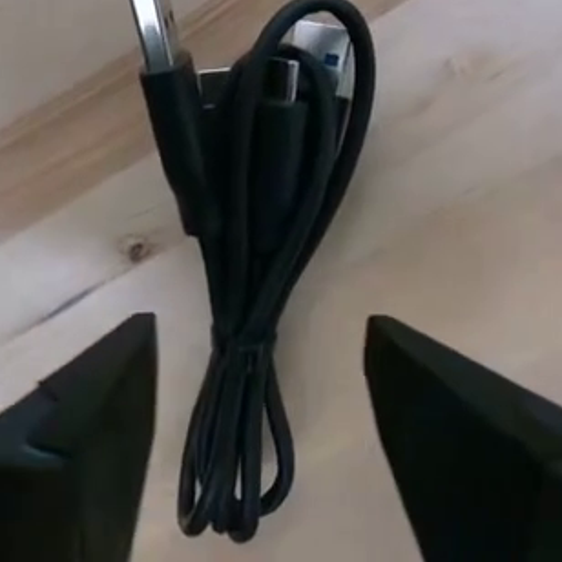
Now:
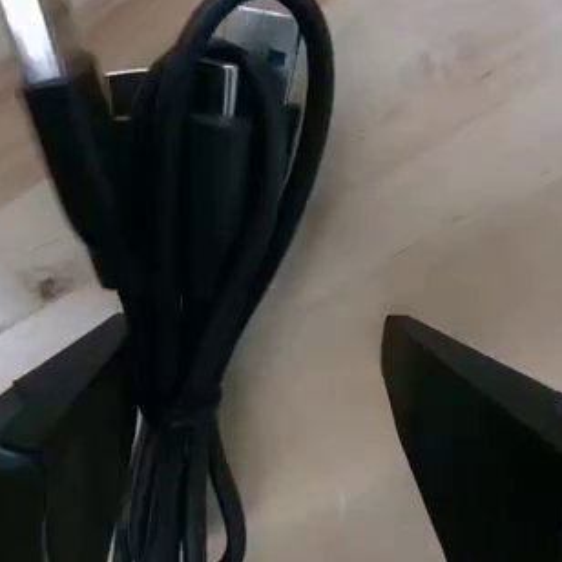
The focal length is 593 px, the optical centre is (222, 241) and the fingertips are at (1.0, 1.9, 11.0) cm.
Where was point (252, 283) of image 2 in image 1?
[307, 237]
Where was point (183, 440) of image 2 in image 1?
[246, 364]
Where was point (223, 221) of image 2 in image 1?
[285, 185]
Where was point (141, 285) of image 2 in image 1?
[219, 227]
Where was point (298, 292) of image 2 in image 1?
[342, 254]
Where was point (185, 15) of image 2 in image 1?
[262, 24]
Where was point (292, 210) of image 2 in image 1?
[340, 180]
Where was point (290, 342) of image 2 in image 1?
[335, 295]
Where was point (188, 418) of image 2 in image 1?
[252, 346]
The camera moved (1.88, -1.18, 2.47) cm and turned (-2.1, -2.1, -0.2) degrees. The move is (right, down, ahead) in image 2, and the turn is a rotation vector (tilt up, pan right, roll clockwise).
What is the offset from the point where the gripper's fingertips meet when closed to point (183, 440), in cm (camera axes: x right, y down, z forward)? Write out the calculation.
Match in image 1: (246, 364)
Lens distortion: small
Without the rotation = (246, 364) rotated by (2.1, 2.1, 0.2) degrees = (267, 342)
Shift in y = 342 − 440 = -98 px
Pixels from centre = 342 − 241 = 101 px
Depth = (focal length × move down − pixels from centre × move ahead) ÷ shift = (593 × (-1.18) − 101 × 2.47) ÷ (-98) = (-699.74 − 249.47) ÷ (-98) = -949.21 ÷ (-98) = 9.7 cm
Right of the camera = (x − centre x) × depth ÷ focal length = (183 − 222) × 9.7 ÷ 593 = -0.6 cm
Down from the camera = (y − centre y) × depth ÷ focal length = (440 − 241) × 9.7 ÷ 593 = 3.3 cm
Offset = (right, down, depth) − fingertips = (-0.6, 3.3, 9.7) − (1.0, 1.9, 11.0) = (-1.6, 1.4, -1.3) cm
If I closed now, would that point be between the fingertips? yes
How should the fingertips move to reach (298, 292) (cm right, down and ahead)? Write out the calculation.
Match in image 1: (342, 254)
Lens distortion: small
Without the rotation = (342, 254) rotated by (2.1, 2.1, 0.2) degrees = (365, 233)
Shift in x = 365 − 298 = 67 px
Pixels from centre = 365 − 222 = 143 px
Depth = (focal length × move right − pixels from centre × move ahead) ÷ shift = (593 × 1.88 − 143 × 2.47) ÷ 67 = (1114.84 − 353.21) ÷ 67 = 761.63 ÷ 67 = 11.4 cm
Right of the camera = (x − centre x) × depth ÷ focal length = (298 − 222) × 11.4 ÷ 593 = 1.5 cm
Down from the camera = (y − centre y) × depth ÷ focal length = (292 − 241) × 11.4 ÷ 593 = 1.0 cm
Offset = (right, down, depth) − fingertips = (1.5, 1.0, 11.4) − (1.0, 1.9, 11.0) = (0.5, -0.9, 0.4) cm
If I closed now, would that point be between the fingertips? maybe
